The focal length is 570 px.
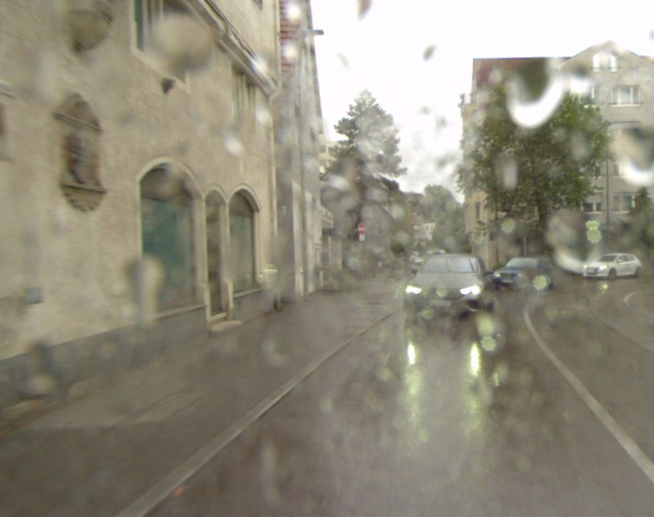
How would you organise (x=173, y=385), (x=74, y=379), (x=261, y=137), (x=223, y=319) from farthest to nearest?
(x=261, y=137) → (x=223, y=319) → (x=173, y=385) → (x=74, y=379)

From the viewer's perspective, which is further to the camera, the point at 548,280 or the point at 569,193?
the point at 569,193

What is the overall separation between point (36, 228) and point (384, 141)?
51.6 m

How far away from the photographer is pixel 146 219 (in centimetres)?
865

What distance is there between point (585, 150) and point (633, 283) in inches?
487

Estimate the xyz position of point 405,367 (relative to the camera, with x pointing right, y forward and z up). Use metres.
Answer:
(1.25, 8.47, -1.63)

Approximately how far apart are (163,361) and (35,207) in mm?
3152

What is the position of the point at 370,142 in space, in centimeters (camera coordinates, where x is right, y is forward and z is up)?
(482, 5564, 1126)

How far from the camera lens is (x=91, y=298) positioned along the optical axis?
687cm

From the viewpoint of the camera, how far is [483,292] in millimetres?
13192

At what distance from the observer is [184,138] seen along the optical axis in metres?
9.52

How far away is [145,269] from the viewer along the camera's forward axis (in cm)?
905

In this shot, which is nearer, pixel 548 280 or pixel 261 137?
pixel 261 137

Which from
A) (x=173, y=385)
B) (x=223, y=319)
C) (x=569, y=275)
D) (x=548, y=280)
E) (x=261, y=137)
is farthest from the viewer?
(x=569, y=275)

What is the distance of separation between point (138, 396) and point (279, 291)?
7.73 m

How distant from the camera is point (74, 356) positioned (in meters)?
6.54

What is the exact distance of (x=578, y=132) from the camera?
3239 centimetres

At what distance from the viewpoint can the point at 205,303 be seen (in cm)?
1024

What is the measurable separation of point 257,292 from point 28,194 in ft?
26.2

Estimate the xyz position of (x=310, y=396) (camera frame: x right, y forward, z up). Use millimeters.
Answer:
(-108, 6900, -1631)

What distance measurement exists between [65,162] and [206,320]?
4.33 m

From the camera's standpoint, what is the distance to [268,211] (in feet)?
47.2

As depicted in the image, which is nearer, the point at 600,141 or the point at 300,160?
the point at 300,160
